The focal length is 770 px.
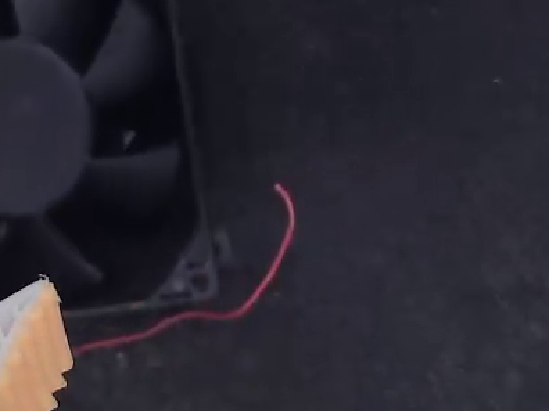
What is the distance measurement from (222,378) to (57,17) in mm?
111

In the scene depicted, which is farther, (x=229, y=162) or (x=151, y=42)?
(x=229, y=162)

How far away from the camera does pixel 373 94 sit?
0.201 meters

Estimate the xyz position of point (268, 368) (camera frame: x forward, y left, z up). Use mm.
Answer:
(215, 2, -47)

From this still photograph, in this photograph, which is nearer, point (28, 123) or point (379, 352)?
point (28, 123)

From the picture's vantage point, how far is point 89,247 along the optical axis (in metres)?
0.186

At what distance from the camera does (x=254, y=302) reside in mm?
212

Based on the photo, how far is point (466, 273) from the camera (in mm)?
208

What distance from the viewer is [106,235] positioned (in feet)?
0.609

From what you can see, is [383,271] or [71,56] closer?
[71,56]

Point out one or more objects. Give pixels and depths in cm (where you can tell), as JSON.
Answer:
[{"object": "thin red wire", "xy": [259, 294]}, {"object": "fan", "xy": [36, 122], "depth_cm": 17.8}]

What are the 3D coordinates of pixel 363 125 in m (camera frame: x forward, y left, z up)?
(0.203, -0.024, 0.021)

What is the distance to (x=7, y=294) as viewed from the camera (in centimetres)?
18.8

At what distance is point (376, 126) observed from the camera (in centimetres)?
20.3

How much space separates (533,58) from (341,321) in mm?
91

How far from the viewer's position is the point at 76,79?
0.177 metres

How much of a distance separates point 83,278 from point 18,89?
5.0 cm

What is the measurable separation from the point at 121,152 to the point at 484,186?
97 millimetres
